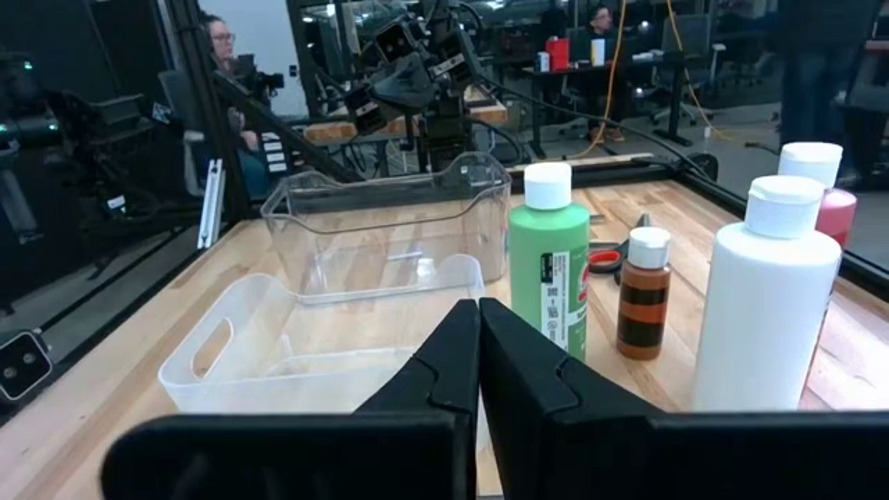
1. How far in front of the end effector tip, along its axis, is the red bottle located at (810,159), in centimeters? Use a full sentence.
Looking down the gripper's axis, the fingertips are behind the red bottle located at (810,159) by 15.3 cm.
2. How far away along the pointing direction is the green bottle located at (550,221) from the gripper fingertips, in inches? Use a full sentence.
Ignoring sideways offset, the green bottle located at (550,221) is ahead of the fingertips along the approach axis by 5.9 in.
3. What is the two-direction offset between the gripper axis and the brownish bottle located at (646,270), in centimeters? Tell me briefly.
Go 13.3 cm to the right and 7.0 cm down.
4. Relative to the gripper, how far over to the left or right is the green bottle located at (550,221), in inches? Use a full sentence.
The lateral shift required before the jaws line up with the green bottle located at (550,221) is 2.0 in to the right.
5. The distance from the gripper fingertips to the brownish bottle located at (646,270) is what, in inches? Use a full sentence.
The brownish bottle located at (646,270) lies roughly 9.8 in from the fingertips.
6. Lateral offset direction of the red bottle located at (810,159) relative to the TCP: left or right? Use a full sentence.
Compared with the jaws, the red bottle located at (810,159) is off to the right.
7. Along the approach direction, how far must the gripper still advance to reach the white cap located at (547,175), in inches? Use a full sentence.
The forward distance from the fingertips along the approach axis to the white cap located at (547,175) is 6.3 in.
